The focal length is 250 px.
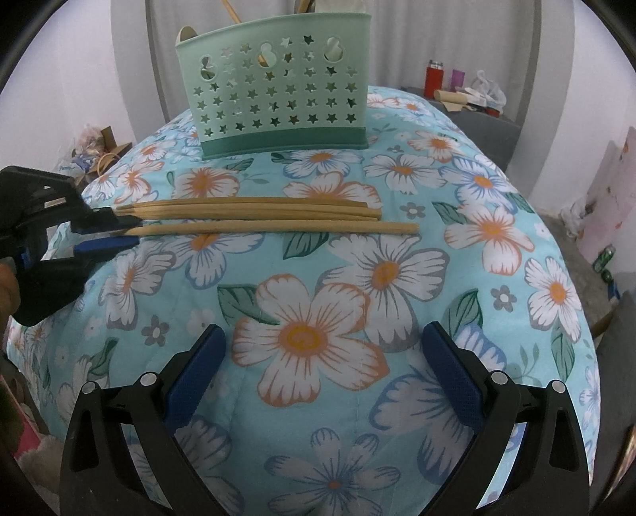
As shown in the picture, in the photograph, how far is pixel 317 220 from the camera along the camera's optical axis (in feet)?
0.494

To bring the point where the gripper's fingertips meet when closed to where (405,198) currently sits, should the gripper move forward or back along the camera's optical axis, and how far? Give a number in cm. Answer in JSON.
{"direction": "forward", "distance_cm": 3.7}

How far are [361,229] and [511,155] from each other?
4.161ft

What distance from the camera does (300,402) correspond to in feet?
0.280

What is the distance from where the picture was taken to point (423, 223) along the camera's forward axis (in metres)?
0.150

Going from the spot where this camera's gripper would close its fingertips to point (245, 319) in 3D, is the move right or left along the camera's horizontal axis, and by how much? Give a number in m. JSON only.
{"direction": "left", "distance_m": 0.040}

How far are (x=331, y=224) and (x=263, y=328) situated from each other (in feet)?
0.241

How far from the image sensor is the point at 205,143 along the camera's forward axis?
22.1 cm

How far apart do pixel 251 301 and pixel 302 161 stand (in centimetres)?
13.7

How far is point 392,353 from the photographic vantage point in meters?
0.099

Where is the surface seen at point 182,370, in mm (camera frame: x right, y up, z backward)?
(-51, -39, -70)

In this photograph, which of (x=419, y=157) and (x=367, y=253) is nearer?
(x=367, y=253)

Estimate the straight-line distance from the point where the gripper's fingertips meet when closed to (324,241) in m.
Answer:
0.050

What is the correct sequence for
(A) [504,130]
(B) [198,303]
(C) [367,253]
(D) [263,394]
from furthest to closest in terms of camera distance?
(A) [504,130] → (C) [367,253] → (B) [198,303] → (D) [263,394]

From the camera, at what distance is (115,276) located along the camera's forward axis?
0.124 m

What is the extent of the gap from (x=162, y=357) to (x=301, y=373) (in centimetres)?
7.0

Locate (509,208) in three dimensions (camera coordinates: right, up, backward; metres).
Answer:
(0.148, 0.043, -0.153)

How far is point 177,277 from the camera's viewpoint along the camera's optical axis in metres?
0.124

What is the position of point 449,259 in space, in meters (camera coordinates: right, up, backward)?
(0.072, 0.001, -0.131)

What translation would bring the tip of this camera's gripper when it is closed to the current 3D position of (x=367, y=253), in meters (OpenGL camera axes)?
(0.023, 0.041, -0.007)

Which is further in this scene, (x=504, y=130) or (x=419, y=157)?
(x=504, y=130)

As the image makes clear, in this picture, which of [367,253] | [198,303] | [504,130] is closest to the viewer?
[198,303]

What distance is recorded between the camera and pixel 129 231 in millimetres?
149

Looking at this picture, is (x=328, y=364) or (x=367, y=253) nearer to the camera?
(x=328, y=364)

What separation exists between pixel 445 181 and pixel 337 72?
13.5cm

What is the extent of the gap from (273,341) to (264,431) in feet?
0.135

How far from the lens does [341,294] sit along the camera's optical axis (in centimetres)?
12.0
